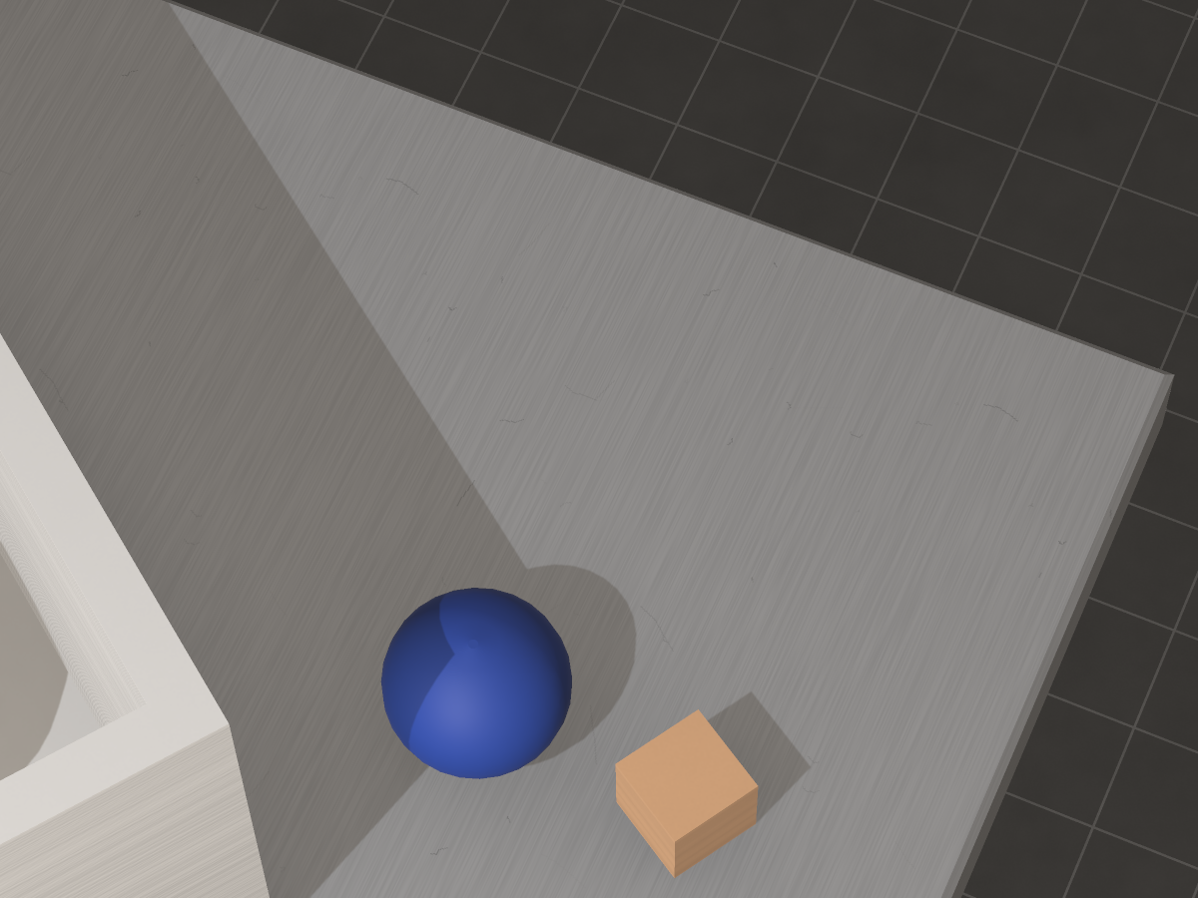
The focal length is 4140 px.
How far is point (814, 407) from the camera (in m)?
0.983
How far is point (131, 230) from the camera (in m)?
1.007
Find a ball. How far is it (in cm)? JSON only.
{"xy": [476, 682], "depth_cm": 90.7}
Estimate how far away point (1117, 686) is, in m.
1.953
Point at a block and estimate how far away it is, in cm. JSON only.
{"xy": [686, 793], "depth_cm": 91.5}
